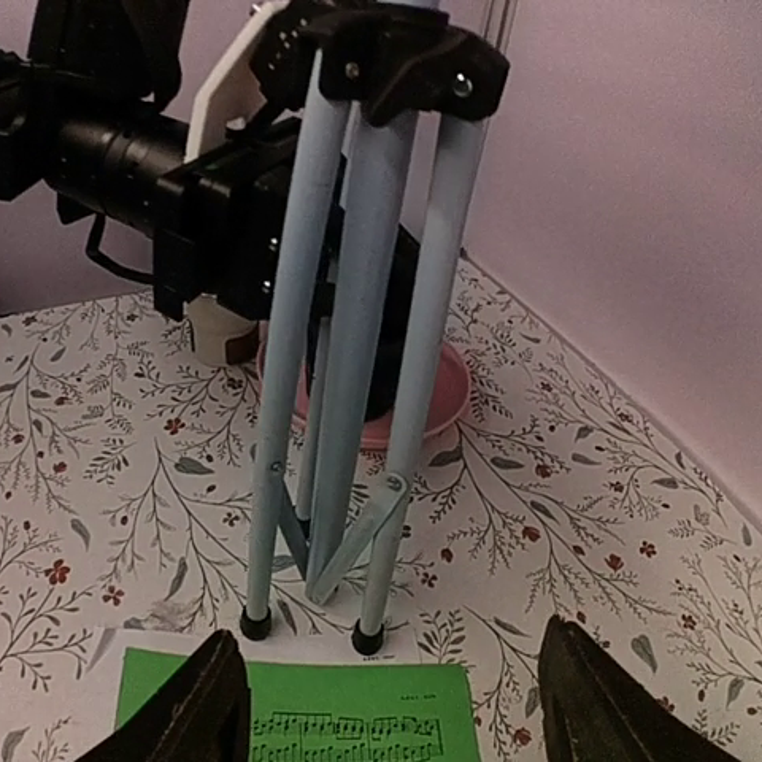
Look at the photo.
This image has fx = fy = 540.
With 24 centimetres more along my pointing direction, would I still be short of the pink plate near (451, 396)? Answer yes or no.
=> yes
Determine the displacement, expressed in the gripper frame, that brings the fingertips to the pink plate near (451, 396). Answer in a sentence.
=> It's 5.9 centimetres right, 14.1 centimetres down and 38.4 centimetres forward.
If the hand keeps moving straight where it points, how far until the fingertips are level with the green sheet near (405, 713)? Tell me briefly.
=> Around 10.6 centimetres forward.
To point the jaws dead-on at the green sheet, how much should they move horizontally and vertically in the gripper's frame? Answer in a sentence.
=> You'd go 1.0 centimetres right and 21.3 centimetres down.
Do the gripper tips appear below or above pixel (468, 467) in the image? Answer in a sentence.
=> In the image, the gripper tips are below pixel (468, 467).
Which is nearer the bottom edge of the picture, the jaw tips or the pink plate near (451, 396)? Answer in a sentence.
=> The jaw tips are closer to the bottom edge than the pink plate near (451, 396).
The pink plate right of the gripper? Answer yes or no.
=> yes
